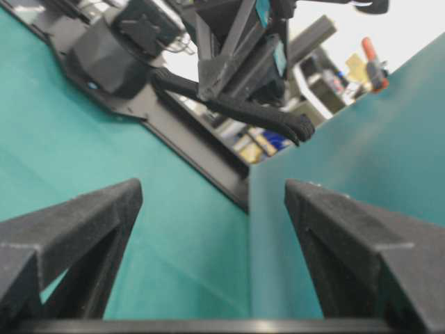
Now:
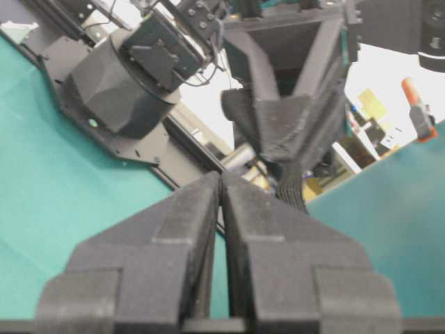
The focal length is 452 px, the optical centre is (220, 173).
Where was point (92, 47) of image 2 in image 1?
[88, 24]
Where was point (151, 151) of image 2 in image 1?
[141, 108]
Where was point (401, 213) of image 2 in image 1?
[354, 153]
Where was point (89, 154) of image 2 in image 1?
[91, 110]
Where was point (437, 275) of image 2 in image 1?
[375, 196]
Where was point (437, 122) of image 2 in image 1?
[389, 74]
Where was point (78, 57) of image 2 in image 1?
[78, 33]
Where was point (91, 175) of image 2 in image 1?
[93, 127]
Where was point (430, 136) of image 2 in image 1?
[382, 87]
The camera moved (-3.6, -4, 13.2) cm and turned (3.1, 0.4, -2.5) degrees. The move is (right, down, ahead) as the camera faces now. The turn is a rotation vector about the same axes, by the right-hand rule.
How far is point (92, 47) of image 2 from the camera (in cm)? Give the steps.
Same point in image 1: (88, 24)
Lens distortion: small
Corrected for the turn = (88, 24) rotated by (-3.1, -0.4, 2.5) degrees = (93, 45)
Parallax in y = 45 − 47 = -2 px, too small to triangulate
Depth ≈ 66.9 cm
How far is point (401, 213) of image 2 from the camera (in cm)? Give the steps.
Same point in image 1: (354, 153)
Lens distortion: small
Corrected for the turn = (354, 153) rotated by (-3.1, -0.4, 2.5) degrees = (351, 183)
Parallax in x = 351 − 401 = -50 px
Pixels from centre = 351 − 220 = 131 px
Depth = (focal length × move right − pixels from centre × move ahead) ÷ parallax = (452 × (-3.6) − 131 × 13.2) ÷ (-50) = (-1627.2 − 1729.2) ÷ (-50) = -3356.4 ÷ (-50) = 67.1 cm
